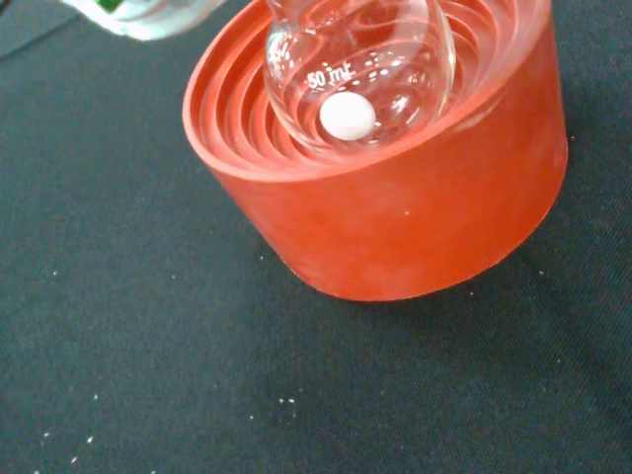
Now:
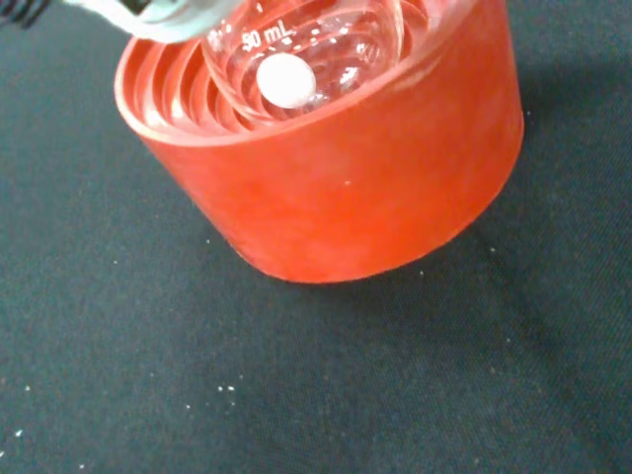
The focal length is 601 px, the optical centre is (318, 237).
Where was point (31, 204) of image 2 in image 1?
[86, 218]
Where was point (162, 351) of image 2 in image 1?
[223, 363]
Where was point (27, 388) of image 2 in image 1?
[95, 397]
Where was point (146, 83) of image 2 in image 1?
[211, 113]
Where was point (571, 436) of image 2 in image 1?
[620, 453]
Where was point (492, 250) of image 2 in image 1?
[540, 273]
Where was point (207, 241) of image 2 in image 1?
[261, 257]
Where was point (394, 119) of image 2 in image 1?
[454, 157]
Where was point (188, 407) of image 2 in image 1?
[251, 417]
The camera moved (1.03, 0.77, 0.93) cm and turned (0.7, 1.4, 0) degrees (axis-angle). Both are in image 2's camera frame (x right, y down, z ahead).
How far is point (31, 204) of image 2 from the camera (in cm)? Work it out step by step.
In image 1: (86, 218)
Lens distortion: small
With the camera's turn undone = (86, 218) rotated by (-0.7, -1.4, 0) degrees = (69, 225)
Parallax in x = 69 - 31 = 38 px
Pixels from centre = 69 - 318 = -249 px
Depth = (focal length * move right - pixels from centre * move ahead) / parallax = (601 * 1.03 - (-249) * 0.93) / 38 = (619.03 - (-231.57)) / 38 = 850.6 / 38 = 22.4 cm
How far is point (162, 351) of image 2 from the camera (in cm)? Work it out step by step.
In image 1: (223, 363)
Lens distortion: small
With the camera's turn undone = (223, 363) rotated by (-0.7, -1.4, 0) degrees = (208, 371)
Parallax in x = 208 - 162 = 46 px
Pixels from centre = 208 - 318 = -110 px
Depth = (focal length * move right - pixels from centre * move ahead) / parallax = (601 * 1.03 - (-110) * 0.93) / 46 = (619.03 - (-102.3)) / 46 = 721.33 / 46 = 15.7 cm
